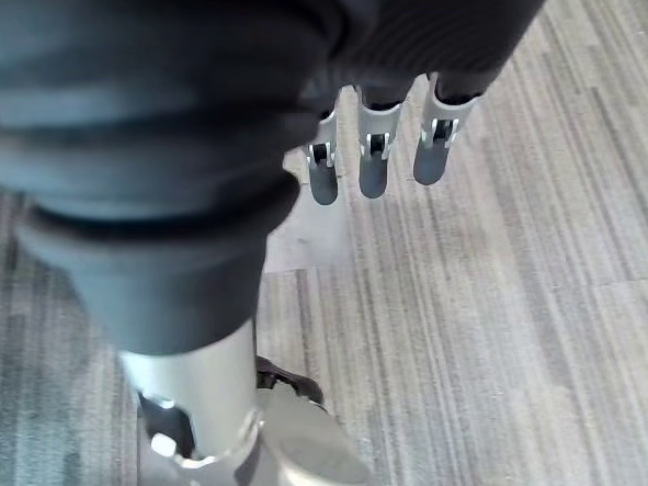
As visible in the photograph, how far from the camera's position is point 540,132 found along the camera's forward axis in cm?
67.8

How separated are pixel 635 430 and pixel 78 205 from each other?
72.3 centimetres

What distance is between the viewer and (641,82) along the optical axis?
0.732 m

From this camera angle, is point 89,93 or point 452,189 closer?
point 89,93

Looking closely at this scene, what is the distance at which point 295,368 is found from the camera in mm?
513

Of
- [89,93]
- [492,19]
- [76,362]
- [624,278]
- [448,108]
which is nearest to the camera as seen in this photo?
[89,93]

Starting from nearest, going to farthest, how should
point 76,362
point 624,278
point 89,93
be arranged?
1. point 89,93
2. point 76,362
3. point 624,278

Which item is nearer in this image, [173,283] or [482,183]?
[173,283]

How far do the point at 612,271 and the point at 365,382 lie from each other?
445 mm

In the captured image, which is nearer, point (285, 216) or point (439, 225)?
point (285, 216)

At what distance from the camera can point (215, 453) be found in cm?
11.6

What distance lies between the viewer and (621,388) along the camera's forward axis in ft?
1.740

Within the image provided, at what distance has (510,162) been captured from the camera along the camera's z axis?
25.71 inches

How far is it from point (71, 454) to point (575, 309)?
76.4 cm

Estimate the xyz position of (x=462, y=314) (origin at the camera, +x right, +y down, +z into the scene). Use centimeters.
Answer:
(21.5, 11.2, 55.4)

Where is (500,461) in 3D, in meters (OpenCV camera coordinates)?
(0.244, 0.303, 0.487)

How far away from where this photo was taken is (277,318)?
538 mm

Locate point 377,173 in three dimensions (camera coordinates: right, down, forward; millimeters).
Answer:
(27, -35, 179)

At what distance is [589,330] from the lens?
55.7 centimetres

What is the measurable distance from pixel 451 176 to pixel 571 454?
45.6 centimetres

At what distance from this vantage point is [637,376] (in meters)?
0.538

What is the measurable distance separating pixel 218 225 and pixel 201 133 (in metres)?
0.018

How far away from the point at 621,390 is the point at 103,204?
70.7cm
